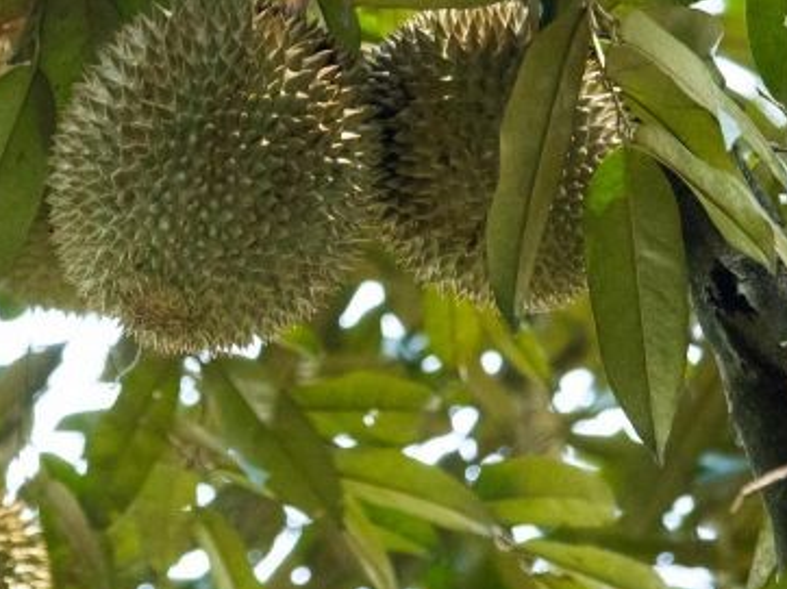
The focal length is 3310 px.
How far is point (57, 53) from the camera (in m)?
2.054
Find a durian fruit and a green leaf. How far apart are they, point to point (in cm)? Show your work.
Durian fruit: pixel (209, 172), depth ≈ 194.6 cm
Green leaf: pixel (535, 151), depth ≈ 180.7 cm
Gap across the image ≈ 17.8 cm
Depth gap = 194.6 - 180.7 = 13.9 cm
Total distance = sqrt(gap across the image^2 + depth gap^2) = sqrt(17.8^2 + 13.9^2) = 22.6 cm
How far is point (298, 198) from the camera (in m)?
1.950
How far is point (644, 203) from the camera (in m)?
1.875
